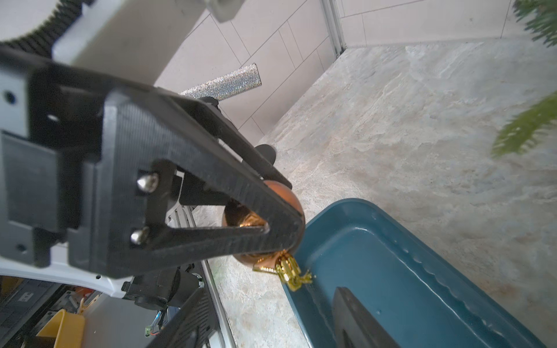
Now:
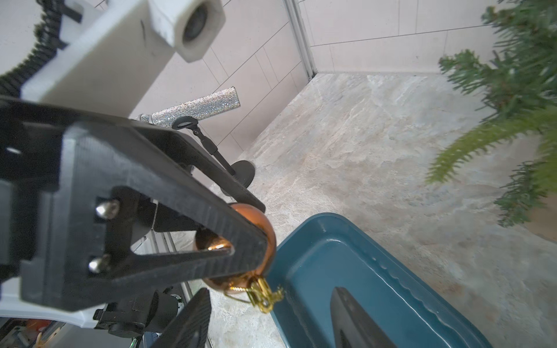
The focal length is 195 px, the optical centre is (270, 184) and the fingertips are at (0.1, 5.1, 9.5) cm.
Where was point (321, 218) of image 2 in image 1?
[346, 204]
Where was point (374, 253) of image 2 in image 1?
[407, 245]
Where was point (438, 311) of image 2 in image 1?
[484, 315]
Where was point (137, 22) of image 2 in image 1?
out of view
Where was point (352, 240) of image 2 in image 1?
[380, 229]
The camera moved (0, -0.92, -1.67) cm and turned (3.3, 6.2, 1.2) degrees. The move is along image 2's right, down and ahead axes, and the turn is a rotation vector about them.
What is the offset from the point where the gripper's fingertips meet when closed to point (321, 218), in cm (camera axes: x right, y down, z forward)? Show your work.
In image 1: (346, 204)
Lens distortion: small
Corrected for the turn = (346, 204) rotated by (-3.3, -6.2, -1.2) degrees = (324, 213)
Shift in y = 213 - 218 = -5 px, too small to triangulate
Depth by eye: about 32.0 cm
Right of the camera: about 8.4 cm
Down from the camera: about 5.2 cm
Offset = (right, down, depth) - fingertips = (8.4, 5.2, 32.0) - (0.1, 5.1, 9.5) = (8.3, 0.1, 22.5) cm
Would the fingertips close on that exact spot? no
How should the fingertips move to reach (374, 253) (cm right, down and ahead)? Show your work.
In image 1: (407, 245)
Lens distortion: small
Corrected for the turn = (407, 245) rotated by (-3.3, -6.2, -1.2) degrees = (381, 250)
Shift in x = 381 - 374 = 7 px, too small to triangulate
Depth by eye: about 27.5 cm
Right of the camera: about 14.8 cm
Down from the camera: about 9.2 cm
Offset = (right, down, depth) - fingertips = (14.8, 9.2, 27.5) - (0.1, 5.1, 9.5) = (14.7, 4.1, 18.0) cm
Would the fingertips close on that exact spot? no
